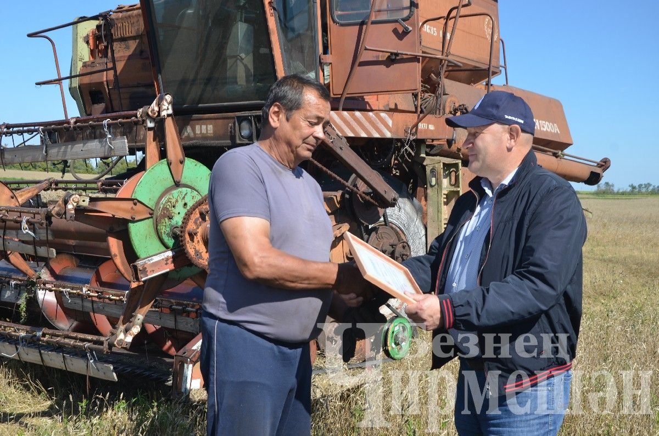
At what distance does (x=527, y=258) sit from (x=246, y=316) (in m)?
0.99

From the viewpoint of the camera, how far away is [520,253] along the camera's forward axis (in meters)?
2.13

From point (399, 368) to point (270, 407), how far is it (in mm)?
2386

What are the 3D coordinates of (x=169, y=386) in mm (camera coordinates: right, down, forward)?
(-1228, 1298, 4777)

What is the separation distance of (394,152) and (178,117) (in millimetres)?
2101

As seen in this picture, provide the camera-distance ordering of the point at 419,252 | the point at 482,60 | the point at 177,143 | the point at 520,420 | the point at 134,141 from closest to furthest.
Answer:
the point at 520,420 < the point at 177,143 < the point at 134,141 < the point at 419,252 < the point at 482,60

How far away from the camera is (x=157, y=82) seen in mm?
5832

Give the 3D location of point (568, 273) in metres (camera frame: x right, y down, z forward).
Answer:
(0.79, 0.19, 2.06)

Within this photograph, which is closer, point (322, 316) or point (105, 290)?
point (322, 316)

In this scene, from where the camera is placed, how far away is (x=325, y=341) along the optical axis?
188 inches

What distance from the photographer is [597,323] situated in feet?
18.0

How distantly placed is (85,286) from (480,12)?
5.99 meters

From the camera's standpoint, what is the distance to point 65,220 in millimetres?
4602

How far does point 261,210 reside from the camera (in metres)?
2.16

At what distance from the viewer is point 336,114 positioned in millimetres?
5484

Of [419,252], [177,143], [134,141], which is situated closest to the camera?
[177,143]

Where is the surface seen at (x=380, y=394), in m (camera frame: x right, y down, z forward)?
(0.33, 1.13, 3.96)

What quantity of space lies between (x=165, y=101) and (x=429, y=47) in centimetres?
374

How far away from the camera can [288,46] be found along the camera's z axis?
536 centimetres

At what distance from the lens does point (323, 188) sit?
5895 mm

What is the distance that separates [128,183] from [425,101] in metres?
3.74

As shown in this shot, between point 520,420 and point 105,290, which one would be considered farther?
point 105,290

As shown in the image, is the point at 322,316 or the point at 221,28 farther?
the point at 221,28
